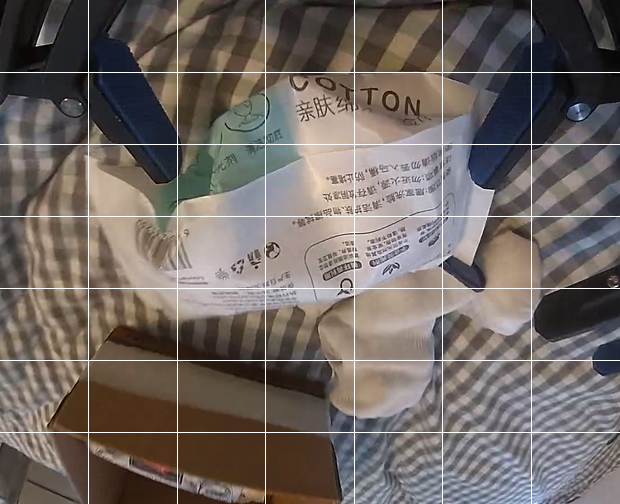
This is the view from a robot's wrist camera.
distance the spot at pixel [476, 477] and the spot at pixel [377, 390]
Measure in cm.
~23.1 cm.
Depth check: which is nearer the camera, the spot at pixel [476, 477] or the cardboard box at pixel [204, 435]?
The cardboard box at pixel [204, 435].
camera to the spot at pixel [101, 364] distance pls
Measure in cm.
~19.3 cm.
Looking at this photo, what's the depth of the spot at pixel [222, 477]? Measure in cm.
~15.4 cm.
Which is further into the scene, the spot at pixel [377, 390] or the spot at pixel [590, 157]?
The spot at pixel [377, 390].
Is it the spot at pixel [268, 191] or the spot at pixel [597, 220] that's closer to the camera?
The spot at pixel [268, 191].
